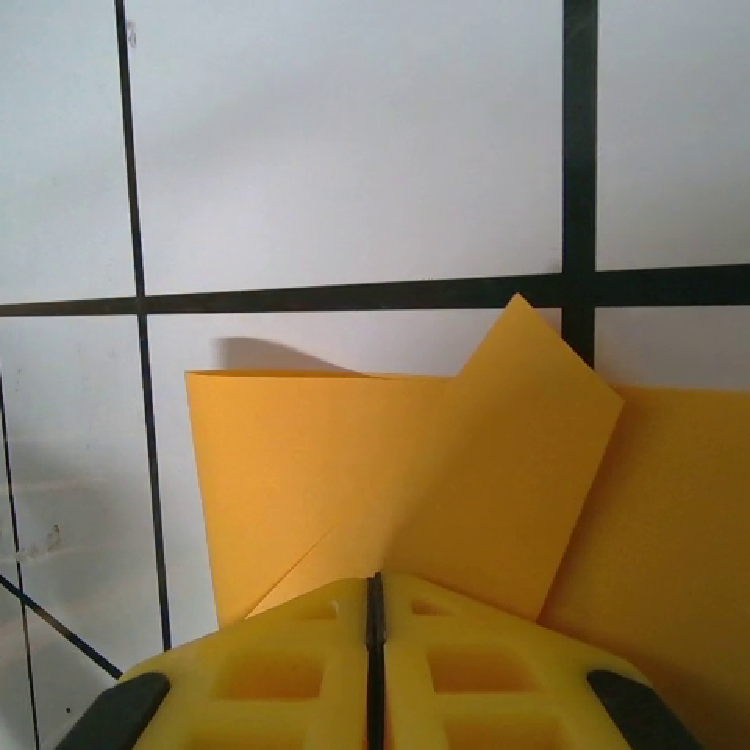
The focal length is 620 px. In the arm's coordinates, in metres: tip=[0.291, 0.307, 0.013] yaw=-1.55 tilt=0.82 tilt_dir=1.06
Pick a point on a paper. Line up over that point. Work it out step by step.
Paper: pixel (671, 582)
Going straight down, the gripper lands at: (391, 602)
Gap right in the image ≈ 0.040 m
Gap up in the image ≈ 0.014 m
Image right, in the arm's axes = (cos(yaw), sin(yaw)) = (cos(-1.55), sin(-1.55)) = (0.021, -1.000)
Image up, in the arm's axes = (-sin(yaw), cos(yaw)) = (1.000, 0.021)
Move = gap right × image right + gap up × image up = 0.040 × (0.021, -1.000) + 0.014 × (1.000, 0.021) = (0.015, -0.040) m
New position = tip + move = (0.291, 0.307) + (0.015, -0.040) = (0.306, 0.267) m
Distance to move = √(0.015² + (-0.040)²) = 0.043 m
Lined up already (within 0.02 m)? 0.043 ≥ 0.02, so no
